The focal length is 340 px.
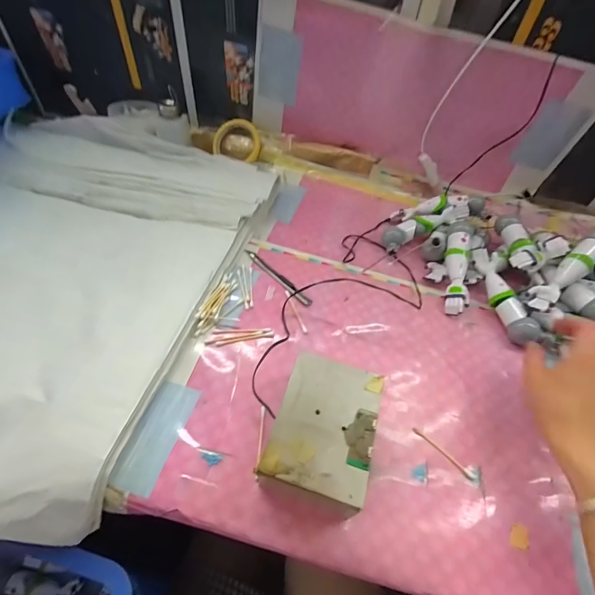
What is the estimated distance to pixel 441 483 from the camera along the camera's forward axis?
344 millimetres

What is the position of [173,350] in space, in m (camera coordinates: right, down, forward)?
(-0.143, 0.062, 0.396)

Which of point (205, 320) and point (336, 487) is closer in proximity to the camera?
point (336, 487)

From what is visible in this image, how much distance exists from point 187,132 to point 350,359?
1.829 ft

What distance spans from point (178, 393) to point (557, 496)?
1.334 feet

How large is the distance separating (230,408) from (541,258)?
17.71 inches

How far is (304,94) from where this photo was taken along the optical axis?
60.5 cm

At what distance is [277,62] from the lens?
1.905ft

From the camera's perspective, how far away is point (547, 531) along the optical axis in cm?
32.5

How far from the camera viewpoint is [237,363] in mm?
402

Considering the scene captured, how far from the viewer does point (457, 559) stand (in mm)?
306

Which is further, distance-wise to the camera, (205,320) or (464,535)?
(205,320)

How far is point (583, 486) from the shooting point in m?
0.287

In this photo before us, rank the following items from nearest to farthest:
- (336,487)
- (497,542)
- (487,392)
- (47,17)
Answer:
(336,487) → (497,542) → (487,392) → (47,17)

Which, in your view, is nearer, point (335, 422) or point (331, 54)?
point (335, 422)

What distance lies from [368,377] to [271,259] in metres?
0.243

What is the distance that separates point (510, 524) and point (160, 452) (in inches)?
13.54

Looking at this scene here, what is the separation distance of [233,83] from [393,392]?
0.592 metres

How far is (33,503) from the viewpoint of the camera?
0.989 ft

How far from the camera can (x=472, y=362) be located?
1.435 ft

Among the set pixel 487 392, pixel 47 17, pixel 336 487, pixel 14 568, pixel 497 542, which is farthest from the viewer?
pixel 47 17

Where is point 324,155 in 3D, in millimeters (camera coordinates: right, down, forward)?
(52, -267, 646)

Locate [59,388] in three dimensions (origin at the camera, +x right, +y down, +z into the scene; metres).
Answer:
(-0.248, 0.095, 0.358)
